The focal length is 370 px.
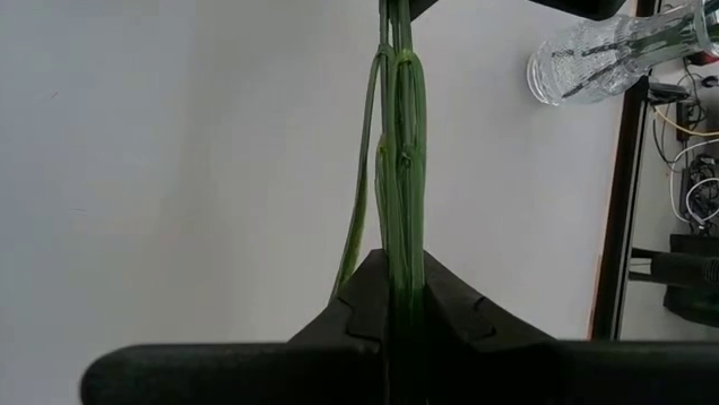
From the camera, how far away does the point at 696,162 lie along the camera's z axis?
2.31 m

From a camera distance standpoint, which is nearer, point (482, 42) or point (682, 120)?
point (482, 42)

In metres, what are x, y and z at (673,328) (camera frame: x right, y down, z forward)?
(2.054, 0.826, 2.342)

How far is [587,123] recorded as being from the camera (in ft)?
1.31

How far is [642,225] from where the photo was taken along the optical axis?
6.919 feet

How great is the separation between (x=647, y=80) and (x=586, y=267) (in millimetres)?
230

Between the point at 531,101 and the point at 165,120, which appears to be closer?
the point at 165,120

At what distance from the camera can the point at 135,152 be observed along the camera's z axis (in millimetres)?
207

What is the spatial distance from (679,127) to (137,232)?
2960 mm

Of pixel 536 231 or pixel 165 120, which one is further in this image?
pixel 536 231

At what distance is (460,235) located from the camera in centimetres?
32.1

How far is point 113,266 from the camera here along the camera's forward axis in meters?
0.20

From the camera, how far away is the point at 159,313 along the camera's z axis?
0.21 meters

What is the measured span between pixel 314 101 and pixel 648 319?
2.77 m

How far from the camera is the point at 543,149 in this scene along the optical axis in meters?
0.37

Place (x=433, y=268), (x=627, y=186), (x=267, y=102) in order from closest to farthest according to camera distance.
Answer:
(x=433, y=268) → (x=267, y=102) → (x=627, y=186)

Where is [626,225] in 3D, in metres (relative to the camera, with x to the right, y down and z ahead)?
(0.315, 0.027, 0.422)

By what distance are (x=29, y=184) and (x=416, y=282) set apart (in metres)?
0.21

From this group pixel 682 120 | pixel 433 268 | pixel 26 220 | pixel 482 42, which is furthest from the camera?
pixel 682 120

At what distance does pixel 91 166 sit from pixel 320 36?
163mm

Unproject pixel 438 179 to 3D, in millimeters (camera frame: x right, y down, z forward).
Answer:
(66, -19, 307)

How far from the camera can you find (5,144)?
0.594ft
